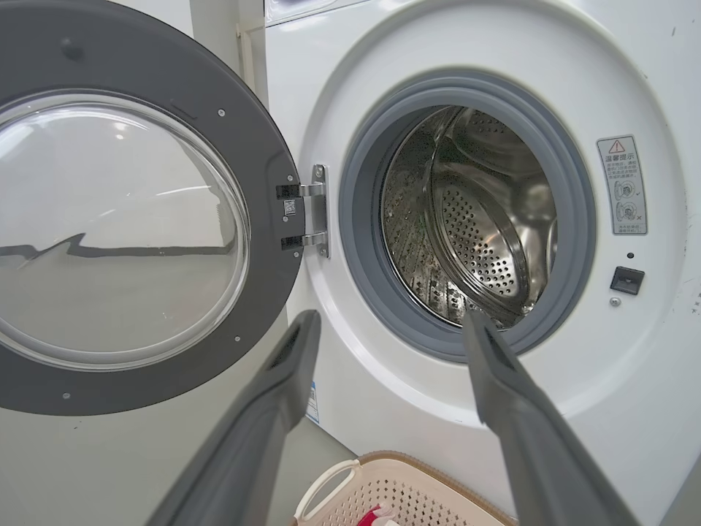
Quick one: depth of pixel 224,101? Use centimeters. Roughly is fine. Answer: 44
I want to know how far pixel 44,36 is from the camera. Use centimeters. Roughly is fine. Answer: 35
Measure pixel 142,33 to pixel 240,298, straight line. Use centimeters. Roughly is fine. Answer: 31
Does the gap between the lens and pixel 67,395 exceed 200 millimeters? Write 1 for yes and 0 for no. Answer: 1
